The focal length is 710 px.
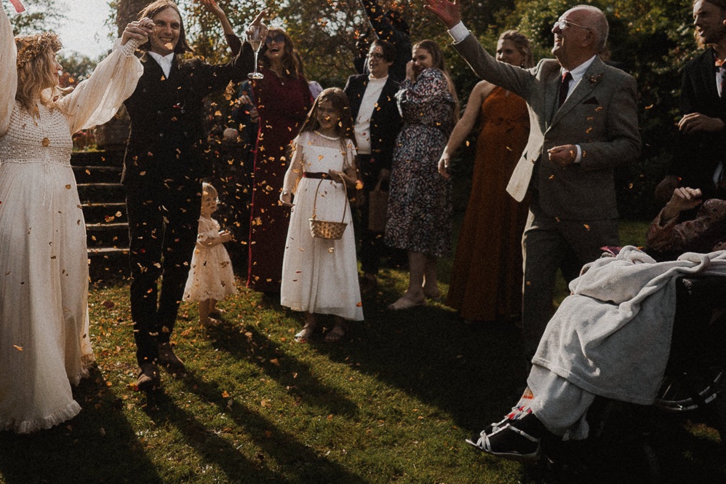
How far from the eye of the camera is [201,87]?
16.3 ft

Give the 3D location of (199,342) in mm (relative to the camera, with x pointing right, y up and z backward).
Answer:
(-1354, -829, -5804)

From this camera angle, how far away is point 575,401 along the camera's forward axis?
3.42 metres

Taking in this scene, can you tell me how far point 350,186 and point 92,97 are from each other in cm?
236

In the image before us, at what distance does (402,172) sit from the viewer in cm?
682

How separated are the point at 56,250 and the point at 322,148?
2506 mm

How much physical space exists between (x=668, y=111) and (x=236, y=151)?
21.0 ft

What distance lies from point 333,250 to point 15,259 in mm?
2636

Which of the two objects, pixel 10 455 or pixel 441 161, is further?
pixel 441 161

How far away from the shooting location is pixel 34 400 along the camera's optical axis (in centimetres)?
399

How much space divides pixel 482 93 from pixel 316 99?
1.54 m

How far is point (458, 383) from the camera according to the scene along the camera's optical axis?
197 inches

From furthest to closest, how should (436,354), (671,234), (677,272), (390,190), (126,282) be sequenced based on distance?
(126,282) → (390,190) → (436,354) → (671,234) → (677,272)

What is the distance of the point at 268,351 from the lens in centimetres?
566

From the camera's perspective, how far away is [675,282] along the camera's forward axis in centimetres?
350

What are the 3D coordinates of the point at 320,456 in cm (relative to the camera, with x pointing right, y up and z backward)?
(-24, -118, -394)

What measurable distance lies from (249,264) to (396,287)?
1606 mm

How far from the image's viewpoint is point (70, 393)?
4157 millimetres

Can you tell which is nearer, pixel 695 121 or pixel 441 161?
pixel 695 121

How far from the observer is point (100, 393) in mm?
4663

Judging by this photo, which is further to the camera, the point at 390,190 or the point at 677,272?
the point at 390,190

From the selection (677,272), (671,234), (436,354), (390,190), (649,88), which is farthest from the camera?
(649,88)

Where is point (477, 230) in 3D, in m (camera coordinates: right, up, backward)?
(1.00, 0.11, -6.26)
